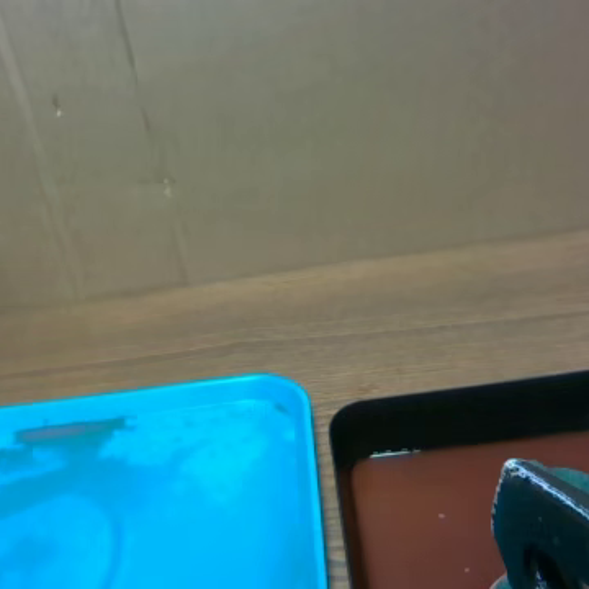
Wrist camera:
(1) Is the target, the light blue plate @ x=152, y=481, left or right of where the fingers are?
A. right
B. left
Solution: B. left
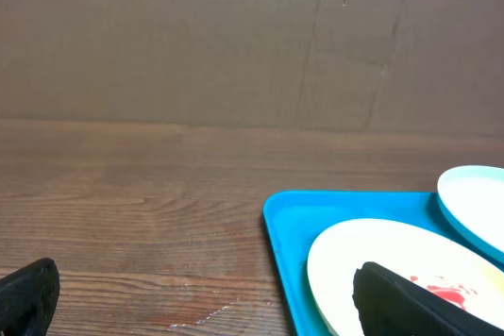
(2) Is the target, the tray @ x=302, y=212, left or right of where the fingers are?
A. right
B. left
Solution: A. right
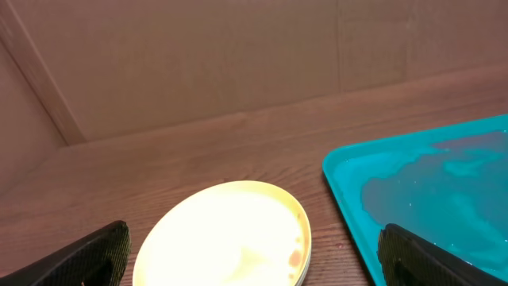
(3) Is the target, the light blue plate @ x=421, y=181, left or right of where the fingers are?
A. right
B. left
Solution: A. right
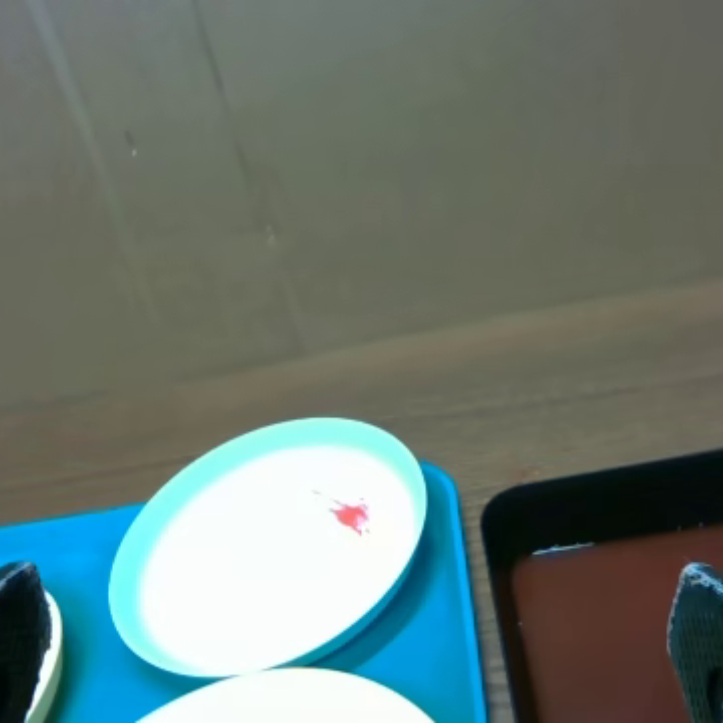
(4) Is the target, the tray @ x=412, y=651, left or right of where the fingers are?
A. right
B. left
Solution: A. right
